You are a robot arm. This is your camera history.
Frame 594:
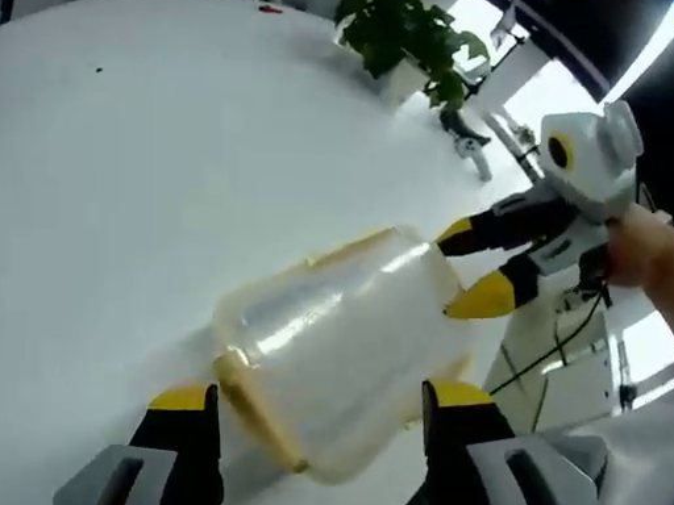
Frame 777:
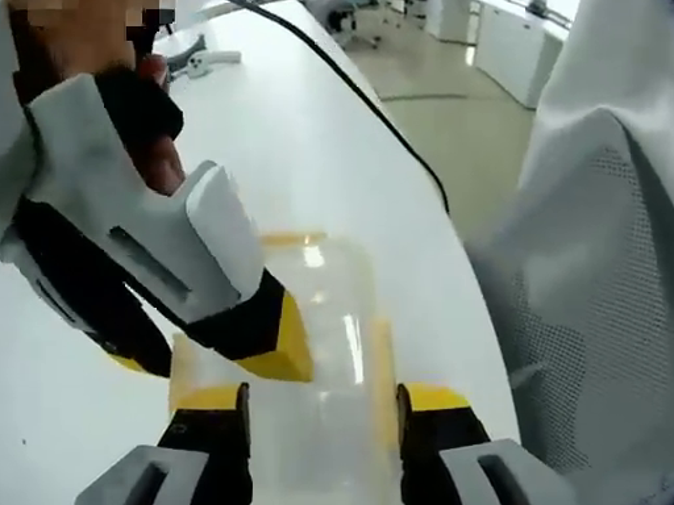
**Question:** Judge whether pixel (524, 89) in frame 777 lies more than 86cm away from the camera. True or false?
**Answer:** true

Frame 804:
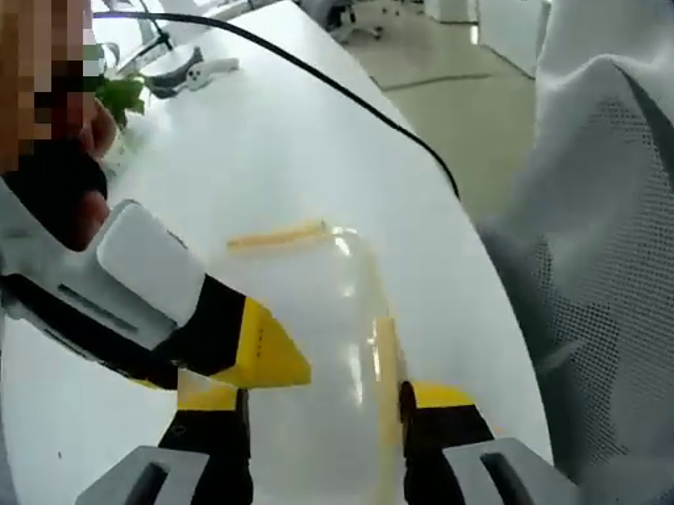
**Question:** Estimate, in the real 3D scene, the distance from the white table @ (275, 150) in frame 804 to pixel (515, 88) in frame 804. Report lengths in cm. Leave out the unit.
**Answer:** 211.6

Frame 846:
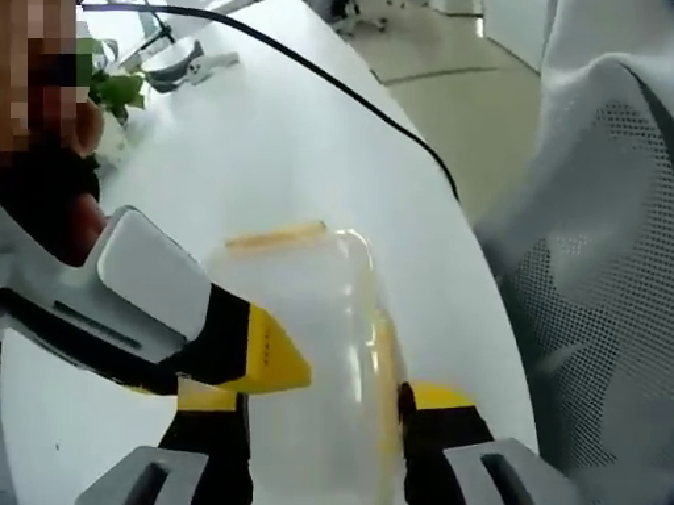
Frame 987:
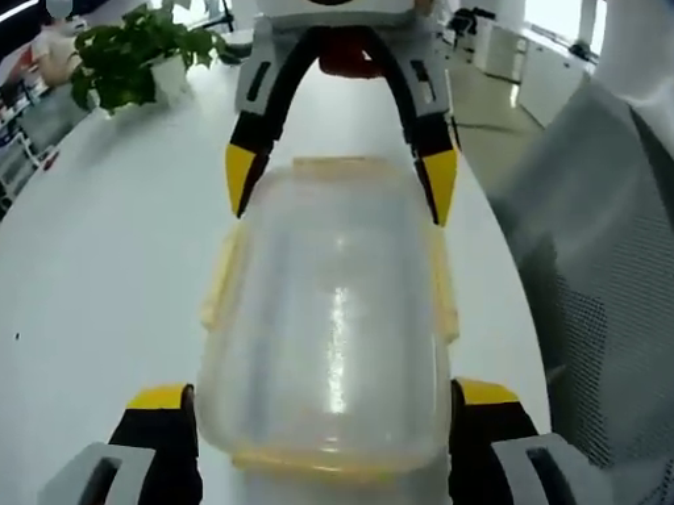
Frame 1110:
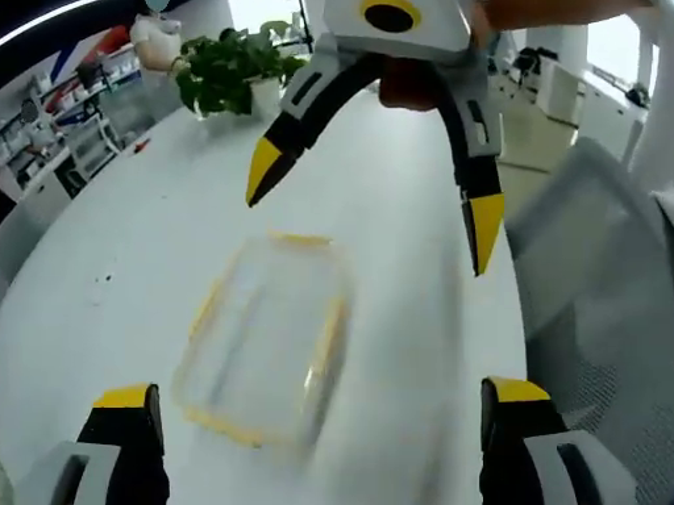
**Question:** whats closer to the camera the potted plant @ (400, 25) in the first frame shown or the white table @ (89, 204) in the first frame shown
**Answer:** white table

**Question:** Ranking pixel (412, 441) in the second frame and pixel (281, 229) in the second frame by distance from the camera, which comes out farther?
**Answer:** pixel (281, 229) in the second frame

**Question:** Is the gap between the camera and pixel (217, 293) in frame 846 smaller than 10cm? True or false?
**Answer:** true

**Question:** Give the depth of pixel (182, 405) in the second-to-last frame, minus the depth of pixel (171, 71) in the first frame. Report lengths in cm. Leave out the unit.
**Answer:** -18.2

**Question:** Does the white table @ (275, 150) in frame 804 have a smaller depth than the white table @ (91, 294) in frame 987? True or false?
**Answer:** false

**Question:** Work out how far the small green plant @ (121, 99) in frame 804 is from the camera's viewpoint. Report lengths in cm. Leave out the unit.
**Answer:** 36.3

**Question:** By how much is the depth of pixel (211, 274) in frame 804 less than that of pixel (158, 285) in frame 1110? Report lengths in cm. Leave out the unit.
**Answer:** 8.6

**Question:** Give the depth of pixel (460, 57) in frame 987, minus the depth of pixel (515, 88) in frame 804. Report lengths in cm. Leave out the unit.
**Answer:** 156.4

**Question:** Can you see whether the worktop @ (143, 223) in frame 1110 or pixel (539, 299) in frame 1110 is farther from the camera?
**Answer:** worktop @ (143, 223) in frame 1110

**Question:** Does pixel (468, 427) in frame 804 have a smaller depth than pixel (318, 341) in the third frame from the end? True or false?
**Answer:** true

